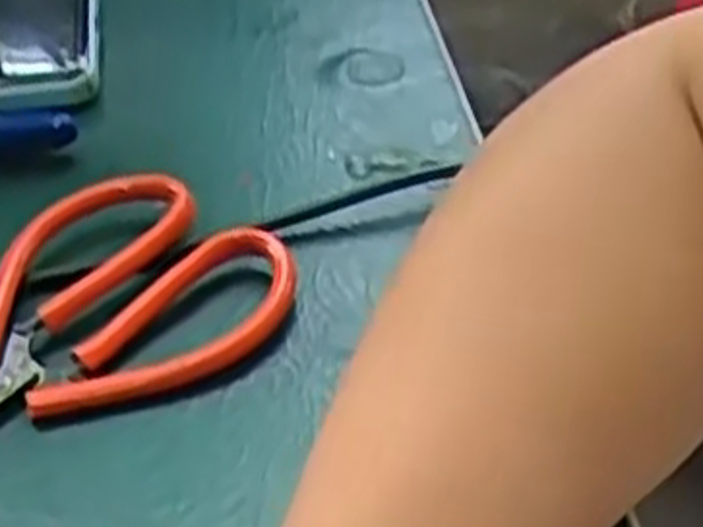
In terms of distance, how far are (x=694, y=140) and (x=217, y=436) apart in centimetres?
13.1

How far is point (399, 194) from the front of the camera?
0.376 m

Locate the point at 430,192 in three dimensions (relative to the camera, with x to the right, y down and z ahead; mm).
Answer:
(23, -20, 378)

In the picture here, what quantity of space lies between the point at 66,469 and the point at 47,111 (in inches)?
5.92

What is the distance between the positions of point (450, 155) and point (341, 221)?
4.9 cm

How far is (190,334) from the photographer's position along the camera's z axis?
0.359 meters

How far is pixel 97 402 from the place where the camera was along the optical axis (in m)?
0.323

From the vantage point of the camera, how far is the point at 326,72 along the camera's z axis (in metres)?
0.439

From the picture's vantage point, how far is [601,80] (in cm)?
30.2

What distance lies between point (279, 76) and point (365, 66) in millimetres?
29

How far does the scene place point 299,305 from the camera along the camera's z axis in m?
0.352

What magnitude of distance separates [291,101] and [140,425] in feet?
0.477

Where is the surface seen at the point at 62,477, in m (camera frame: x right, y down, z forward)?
(-0.069, 0.051, 0.308)

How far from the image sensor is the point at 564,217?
261 mm

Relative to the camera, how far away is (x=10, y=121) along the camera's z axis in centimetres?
41.4

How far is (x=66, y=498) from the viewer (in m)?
0.303

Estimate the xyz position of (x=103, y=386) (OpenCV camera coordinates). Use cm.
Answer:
(-6.2, 3.1, 32.4)
